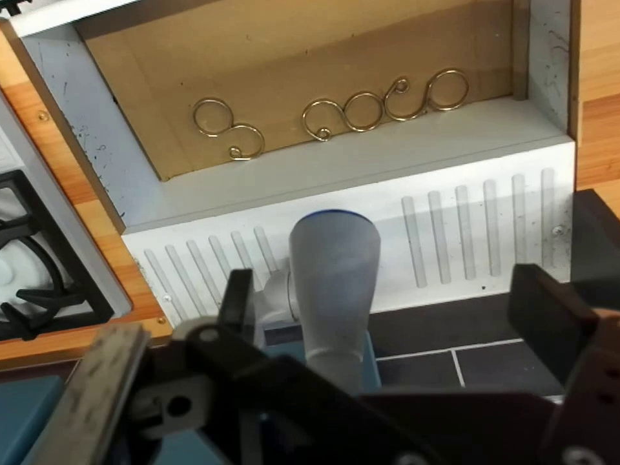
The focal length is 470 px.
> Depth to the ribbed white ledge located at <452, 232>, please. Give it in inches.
13.6in
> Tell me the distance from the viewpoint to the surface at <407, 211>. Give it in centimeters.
34.0cm
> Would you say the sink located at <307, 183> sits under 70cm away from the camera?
yes
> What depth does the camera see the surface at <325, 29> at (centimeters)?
36.7cm
